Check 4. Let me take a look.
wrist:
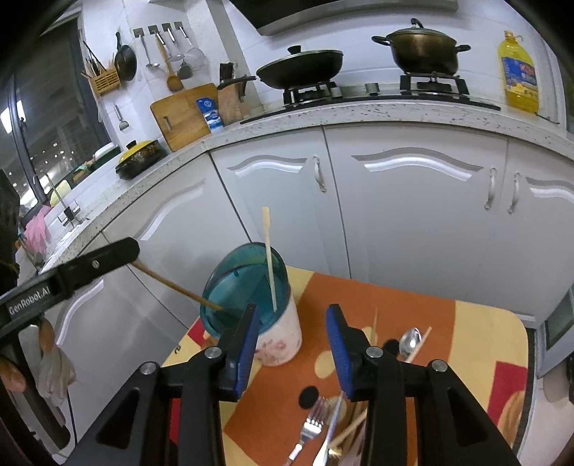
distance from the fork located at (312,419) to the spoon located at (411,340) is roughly 0.168 meters
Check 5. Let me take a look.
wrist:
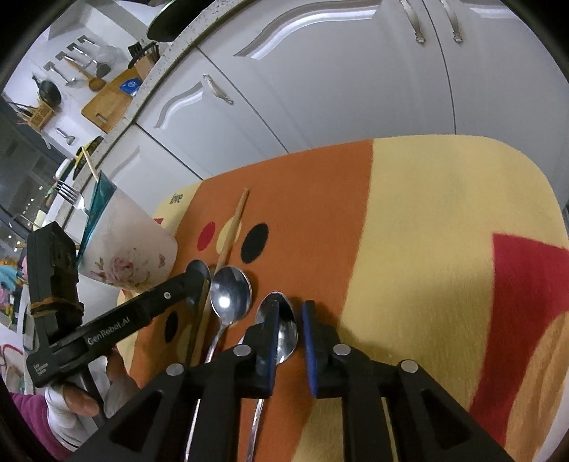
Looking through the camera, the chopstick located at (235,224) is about 0.204 meters away.
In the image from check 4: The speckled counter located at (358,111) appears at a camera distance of 0.375 meters.
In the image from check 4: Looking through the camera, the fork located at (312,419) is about 0.223 meters away.
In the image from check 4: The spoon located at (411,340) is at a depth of 0.251 meters.
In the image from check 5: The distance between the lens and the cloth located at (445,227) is 0.102 meters.
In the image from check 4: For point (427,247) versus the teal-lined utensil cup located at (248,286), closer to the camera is the teal-lined utensil cup located at (248,286).
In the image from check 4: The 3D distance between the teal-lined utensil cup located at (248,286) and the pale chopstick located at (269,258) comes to 0.060 meters.
